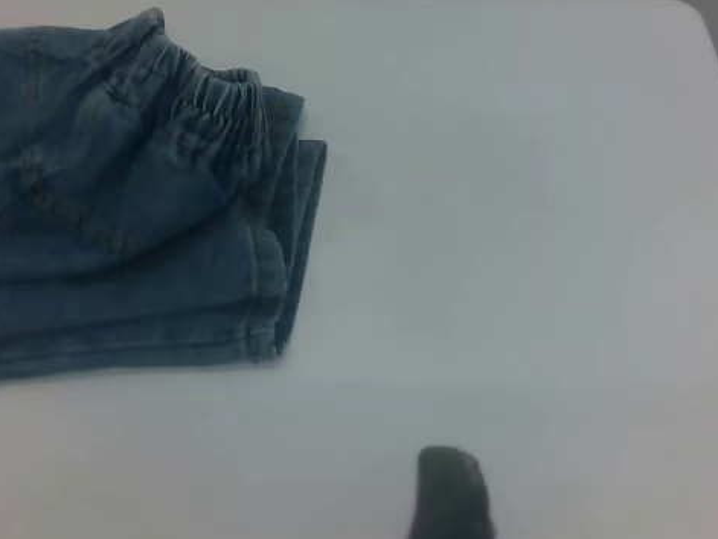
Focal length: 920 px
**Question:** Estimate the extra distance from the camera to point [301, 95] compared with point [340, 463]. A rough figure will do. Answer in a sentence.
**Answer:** Behind point [340, 463], at a greater camera distance, sits point [301, 95], by 7 inches.

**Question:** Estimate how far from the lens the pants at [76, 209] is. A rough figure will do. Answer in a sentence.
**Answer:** The distance from the camera to the pants at [76, 209] is 20 inches.

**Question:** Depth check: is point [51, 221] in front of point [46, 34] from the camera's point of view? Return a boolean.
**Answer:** true

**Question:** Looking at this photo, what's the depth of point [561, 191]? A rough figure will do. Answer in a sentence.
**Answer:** From the viewpoint of this photo, point [561, 191] is 24 inches away.

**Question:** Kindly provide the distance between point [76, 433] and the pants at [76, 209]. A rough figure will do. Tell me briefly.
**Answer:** Straight-line distance, point [76, 433] to the pants at [76, 209]: 5 inches.

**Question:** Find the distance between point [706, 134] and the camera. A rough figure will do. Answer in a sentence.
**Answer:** In this image, the depth of point [706, 134] is roughly 26 inches.

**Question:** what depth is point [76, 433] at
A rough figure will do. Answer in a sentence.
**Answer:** As far as I can tell, point [76, 433] is 19 inches from the camera.

